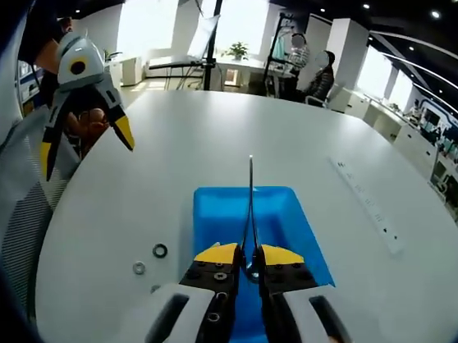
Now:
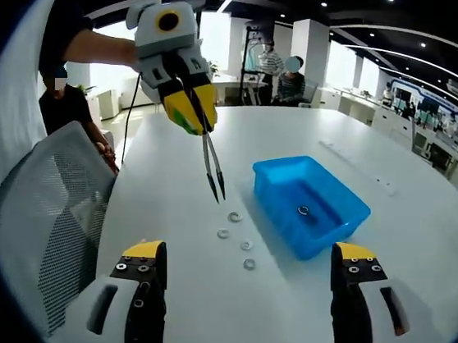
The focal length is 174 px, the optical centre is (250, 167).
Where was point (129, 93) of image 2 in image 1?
[153, 63]
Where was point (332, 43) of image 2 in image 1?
[370, 48]
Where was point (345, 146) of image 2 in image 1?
[357, 169]
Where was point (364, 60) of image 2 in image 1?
[399, 72]
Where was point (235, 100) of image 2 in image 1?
[260, 86]
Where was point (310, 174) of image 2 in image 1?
[287, 211]
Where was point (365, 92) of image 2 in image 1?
[395, 105]
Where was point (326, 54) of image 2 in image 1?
[361, 58]
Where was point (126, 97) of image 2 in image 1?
[151, 66]
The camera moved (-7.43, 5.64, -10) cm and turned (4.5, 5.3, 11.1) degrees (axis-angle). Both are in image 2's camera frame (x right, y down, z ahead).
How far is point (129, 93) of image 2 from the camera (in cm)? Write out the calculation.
In image 1: (153, 63)
Lens distortion: too large to triangulate
Estimated depth ≈ 329.9 cm
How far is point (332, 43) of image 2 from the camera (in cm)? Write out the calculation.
In image 1: (370, 48)
Lens distortion: too large to triangulate
Estimated depth ≈ 367.5 cm
